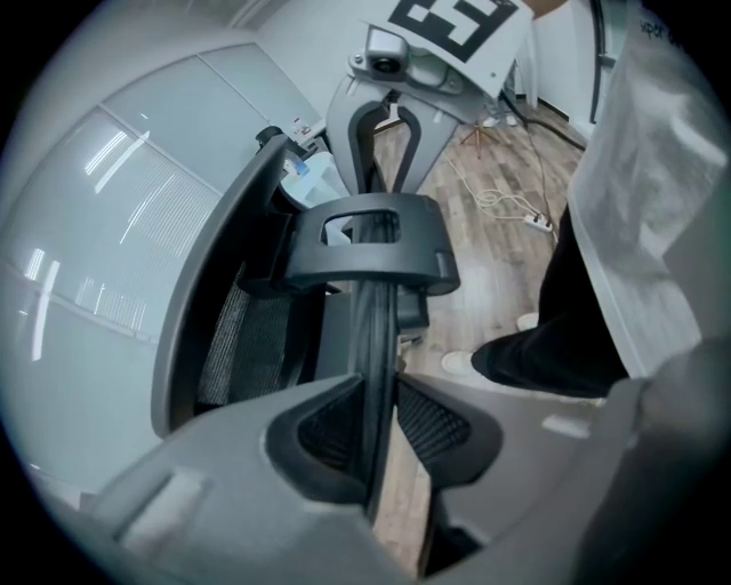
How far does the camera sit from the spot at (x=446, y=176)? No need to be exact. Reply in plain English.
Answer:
1481 millimeters from the camera.
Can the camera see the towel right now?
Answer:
nope
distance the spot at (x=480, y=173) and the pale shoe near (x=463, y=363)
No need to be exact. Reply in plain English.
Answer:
They're about 1709 millimeters apart.
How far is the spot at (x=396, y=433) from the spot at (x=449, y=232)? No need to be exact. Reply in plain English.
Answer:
Around 1498 millimeters.
